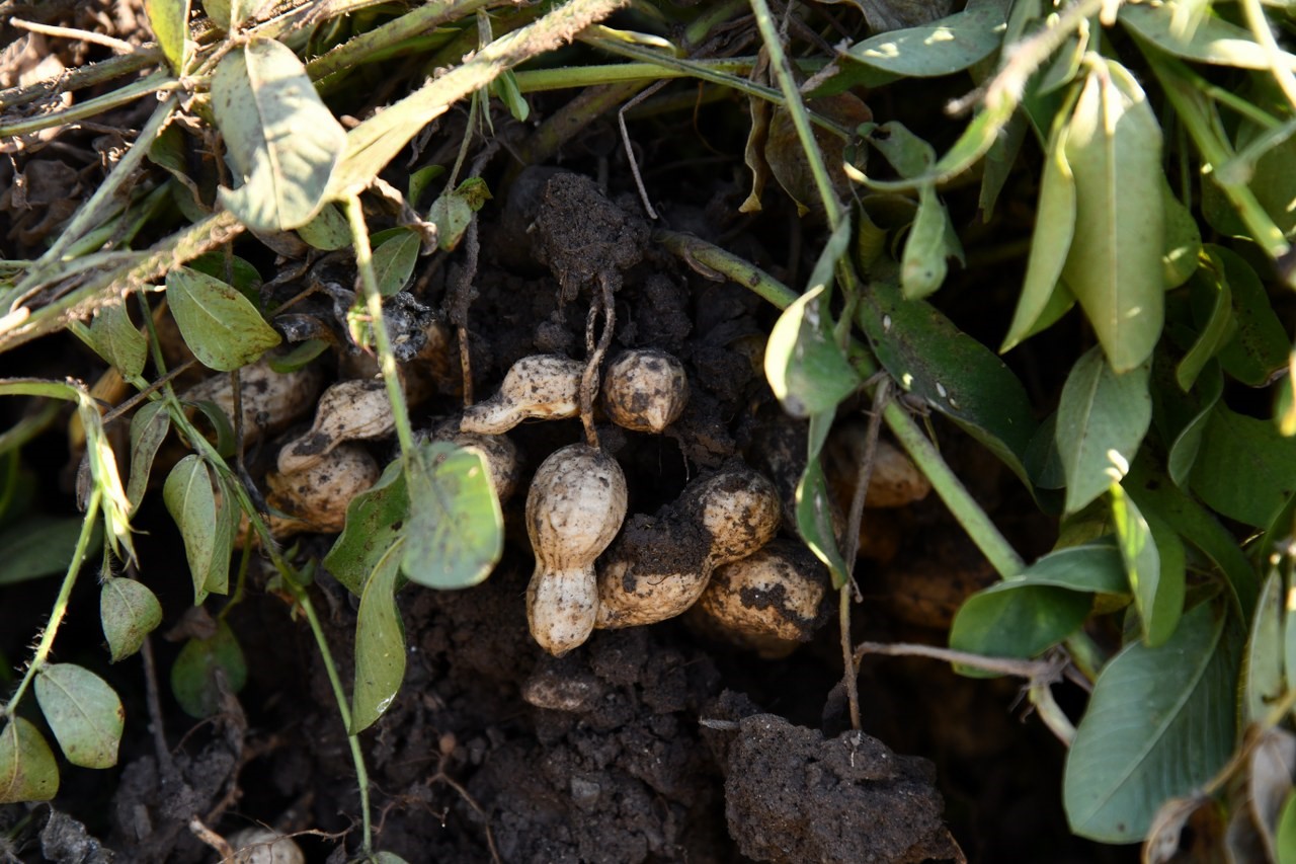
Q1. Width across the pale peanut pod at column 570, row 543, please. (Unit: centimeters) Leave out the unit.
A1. 1.5

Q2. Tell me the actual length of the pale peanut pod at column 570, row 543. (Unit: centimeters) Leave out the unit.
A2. 3.9

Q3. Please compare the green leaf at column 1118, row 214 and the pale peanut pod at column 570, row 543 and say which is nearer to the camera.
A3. green leaf

